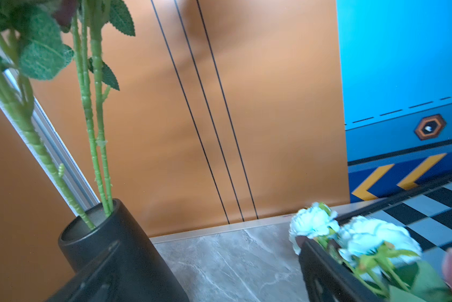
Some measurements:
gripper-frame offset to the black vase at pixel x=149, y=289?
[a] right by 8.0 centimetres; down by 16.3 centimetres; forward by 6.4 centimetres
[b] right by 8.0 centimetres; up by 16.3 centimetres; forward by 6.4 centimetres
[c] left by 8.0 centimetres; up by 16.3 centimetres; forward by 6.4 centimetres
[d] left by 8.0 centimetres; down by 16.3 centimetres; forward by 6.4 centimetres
[d]
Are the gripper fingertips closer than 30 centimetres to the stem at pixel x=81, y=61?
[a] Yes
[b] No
[a]
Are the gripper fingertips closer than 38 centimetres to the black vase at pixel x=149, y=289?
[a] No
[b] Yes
[b]
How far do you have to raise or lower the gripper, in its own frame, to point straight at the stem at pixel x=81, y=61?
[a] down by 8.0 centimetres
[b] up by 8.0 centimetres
[b]
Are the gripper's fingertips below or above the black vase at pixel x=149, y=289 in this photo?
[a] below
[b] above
[b]
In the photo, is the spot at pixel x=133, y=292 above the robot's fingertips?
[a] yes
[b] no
[b]
